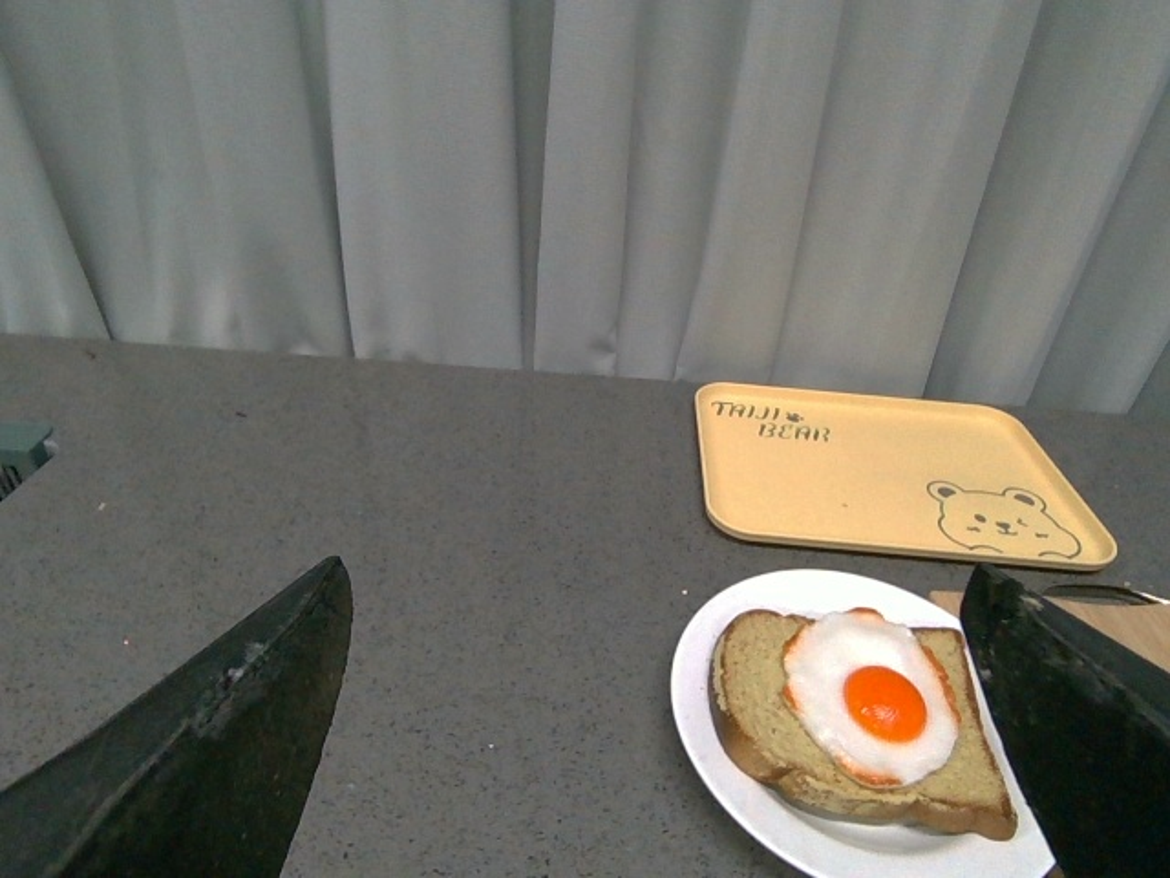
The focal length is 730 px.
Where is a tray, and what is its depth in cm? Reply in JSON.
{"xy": [807, 467], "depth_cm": 63.1}
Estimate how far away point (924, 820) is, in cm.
34.4
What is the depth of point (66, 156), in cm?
66.4
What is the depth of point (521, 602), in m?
0.477
